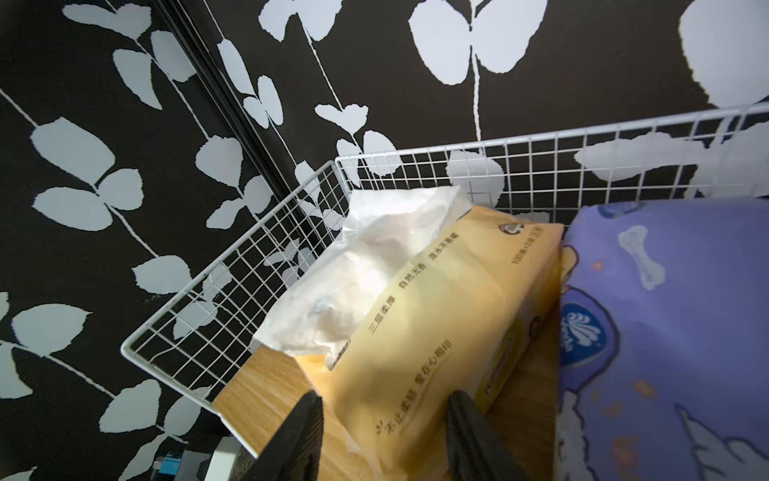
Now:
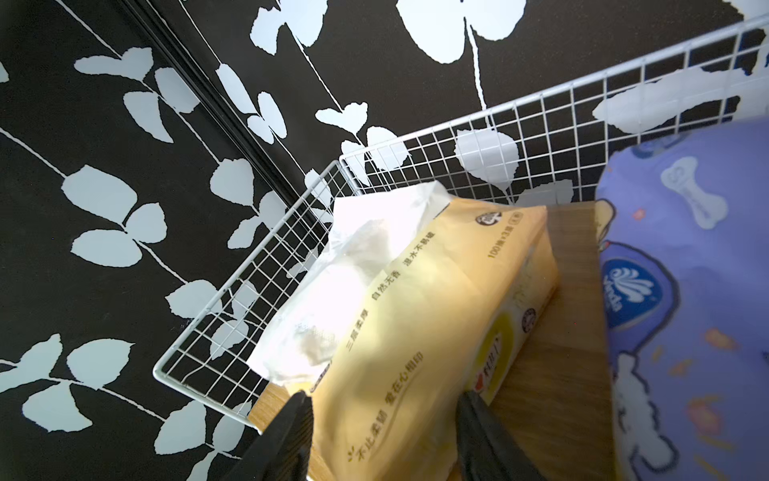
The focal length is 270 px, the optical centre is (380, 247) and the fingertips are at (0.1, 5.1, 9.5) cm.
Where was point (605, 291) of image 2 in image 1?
[561, 331]
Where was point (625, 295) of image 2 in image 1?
[576, 338]
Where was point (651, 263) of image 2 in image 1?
[601, 312]
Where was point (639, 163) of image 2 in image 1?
[602, 221]
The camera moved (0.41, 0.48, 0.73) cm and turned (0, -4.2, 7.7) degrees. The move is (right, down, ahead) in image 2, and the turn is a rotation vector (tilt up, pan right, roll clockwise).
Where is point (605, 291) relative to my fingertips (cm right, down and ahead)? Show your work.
In image 1: (561, 331)
Lens distortion: small, but non-square pixels can throw off triangulation
Estimated depth ≈ 9.1 cm
Right of the camera = (x − centre x) × depth ÷ focal length = (605 − 380) × 9.1 ÷ 270 = 7.6 cm
Down from the camera = (y − centre y) × depth ÷ focal length = (291 − 247) × 9.1 ÷ 270 = 1.5 cm
Offset = (right, down, depth) − fingertips = (7.6, 1.5, 9.1) − (0.1, 5.1, 9.5) = (7.5, -3.6, -0.4) cm
Between the fingers? no
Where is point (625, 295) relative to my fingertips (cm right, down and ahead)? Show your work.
In image 1: (576, 338)
Lens distortion: small, but non-square pixels can throw off triangulation
Estimated depth ≈ 8.5 cm
Right of the camera = (x − centre x) × depth ÷ focal length = (625 − 380) × 8.5 ÷ 270 = 7.7 cm
Down from the camera = (y − centre y) × depth ÷ focal length = (295 − 247) × 8.5 ÷ 270 = 1.5 cm
Offset = (right, down, depth) − fingertips = (7.7, 1.5, 8.5) − (0.1, 5.1, 9.5) = (7.6, -3.6, -1.0) cm
Between the fingers? no
